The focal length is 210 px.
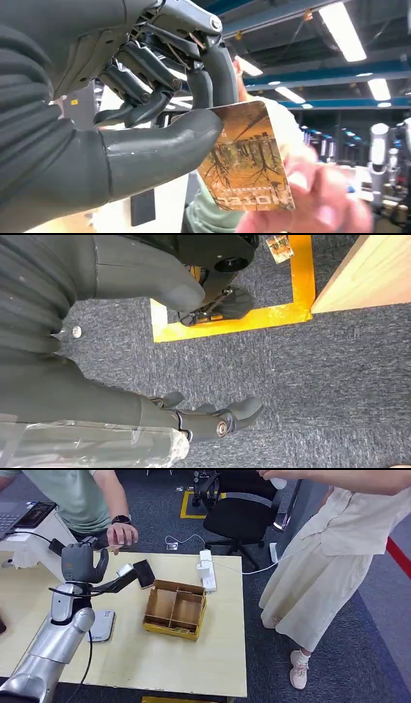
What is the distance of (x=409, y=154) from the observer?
1.404 metres

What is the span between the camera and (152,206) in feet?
1.409

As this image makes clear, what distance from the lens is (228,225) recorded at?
68.8cm

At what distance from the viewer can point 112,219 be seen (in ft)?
1.373

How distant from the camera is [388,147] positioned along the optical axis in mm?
1529

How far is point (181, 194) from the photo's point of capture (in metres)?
0.530

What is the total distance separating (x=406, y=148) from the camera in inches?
56.48

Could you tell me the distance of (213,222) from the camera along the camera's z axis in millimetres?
706

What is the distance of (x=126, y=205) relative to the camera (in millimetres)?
437

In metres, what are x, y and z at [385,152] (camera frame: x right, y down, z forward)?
(1.320, 0.254, 1.522)
